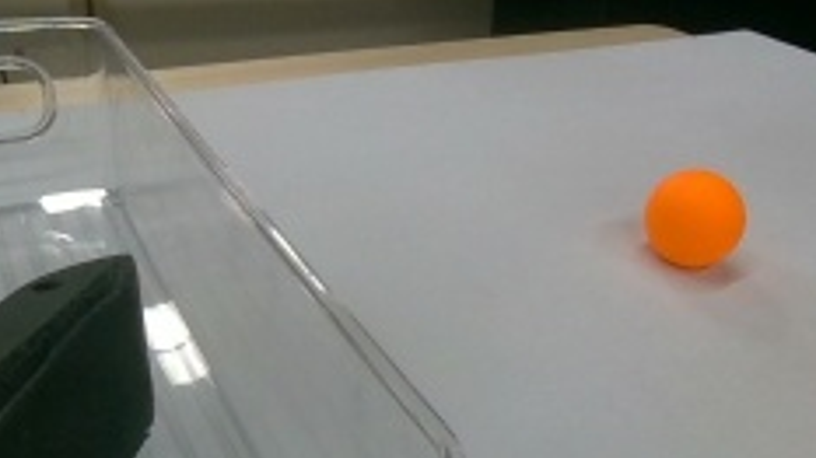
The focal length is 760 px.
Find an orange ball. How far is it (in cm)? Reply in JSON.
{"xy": [695, 218], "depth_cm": 29.8}
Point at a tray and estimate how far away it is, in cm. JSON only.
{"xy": [211, 421], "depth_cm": 21.6}
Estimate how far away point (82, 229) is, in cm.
29.6
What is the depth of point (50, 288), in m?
0.078
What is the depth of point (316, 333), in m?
0.152
